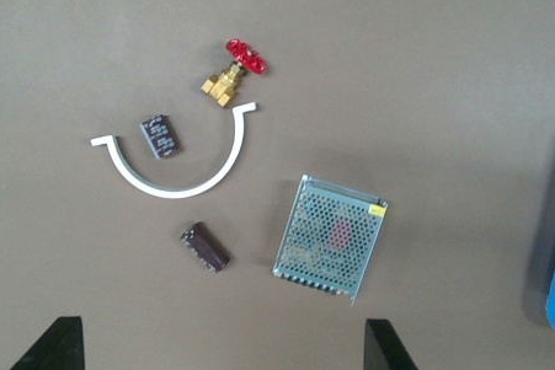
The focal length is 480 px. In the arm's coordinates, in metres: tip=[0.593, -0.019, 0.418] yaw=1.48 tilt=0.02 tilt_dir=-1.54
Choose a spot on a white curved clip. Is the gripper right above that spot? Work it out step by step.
White curved clip: pixel (108, 140)
Where the gripper would land: (253, 184)
Offset right in the picture ≈ -0.168 m
Offset up in the picture ≈ 0.058 m
Picture right, in the arm's axes = (cos(yaw), sin(yaw)) = (cos(1.48), sin(1.48)) = (0.091, 0.996)
Picture up, in the arm's axes = (-sin(yaw), cos(yaw)) = (-0.996, 0.091)
Move = offset right × picture right + offset up × picture up = -0.168 × (0.091, 0.996) + 0.058 × (-0.996, 0.091) = (-0.073, -0.162) m
Target = tip + move = (0.593, -0.019) + (-0.073, -0.162) = (0.520, -0.181) m
Distance to move = √((-0.073)² + (-0.162)²) = 0.178 m
Lined up (within 0.02 m)? 0.178 ≥ 0.02, so no
